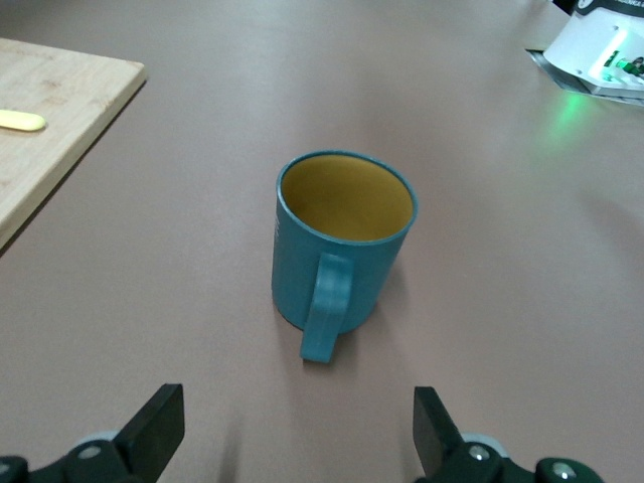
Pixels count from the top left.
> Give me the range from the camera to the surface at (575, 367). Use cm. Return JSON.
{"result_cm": 27.5}
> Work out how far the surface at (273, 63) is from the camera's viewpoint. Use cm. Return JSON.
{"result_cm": 56.1}
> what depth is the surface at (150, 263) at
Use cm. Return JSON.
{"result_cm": 28.1}
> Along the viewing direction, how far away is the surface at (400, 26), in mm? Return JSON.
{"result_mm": 787}
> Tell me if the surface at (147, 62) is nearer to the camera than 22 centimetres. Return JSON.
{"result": false}
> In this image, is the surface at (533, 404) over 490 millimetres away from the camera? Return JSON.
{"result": false}
